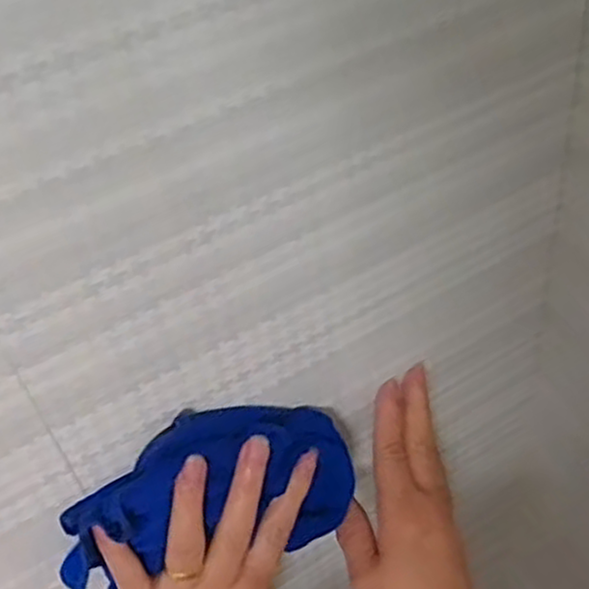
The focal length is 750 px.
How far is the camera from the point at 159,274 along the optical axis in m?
0.307

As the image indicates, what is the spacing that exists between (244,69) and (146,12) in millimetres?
45

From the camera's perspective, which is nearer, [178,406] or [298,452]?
[178,406]

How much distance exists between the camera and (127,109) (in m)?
0.259

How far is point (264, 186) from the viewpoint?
0.310 meters

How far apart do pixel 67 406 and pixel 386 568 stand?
183 millimetres

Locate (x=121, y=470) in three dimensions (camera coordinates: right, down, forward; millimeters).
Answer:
(-82, 83, 360)

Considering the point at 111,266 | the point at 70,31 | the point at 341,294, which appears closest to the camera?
the point at 70,31

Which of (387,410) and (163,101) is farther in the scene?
(387,410)

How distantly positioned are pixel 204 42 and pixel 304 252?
4.54 inches

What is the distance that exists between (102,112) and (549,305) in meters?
0.327

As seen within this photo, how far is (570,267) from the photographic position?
1.461ft

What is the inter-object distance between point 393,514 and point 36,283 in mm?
222

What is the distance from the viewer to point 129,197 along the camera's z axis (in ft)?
0.916

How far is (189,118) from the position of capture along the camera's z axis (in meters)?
0.274

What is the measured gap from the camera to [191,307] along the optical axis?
329 mm

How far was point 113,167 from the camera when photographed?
269 millimetres

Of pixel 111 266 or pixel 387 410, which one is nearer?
pixel 111 266

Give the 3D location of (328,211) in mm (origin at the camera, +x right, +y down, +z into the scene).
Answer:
(16, -38, 341)

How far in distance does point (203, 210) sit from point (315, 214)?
0.189ft

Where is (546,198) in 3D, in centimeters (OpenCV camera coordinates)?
(14.4, -5.5, 42.7)

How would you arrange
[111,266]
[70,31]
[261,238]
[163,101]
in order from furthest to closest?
[261,238], [111,266], [163,101], [70,31]

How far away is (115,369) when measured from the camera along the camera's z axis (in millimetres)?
324
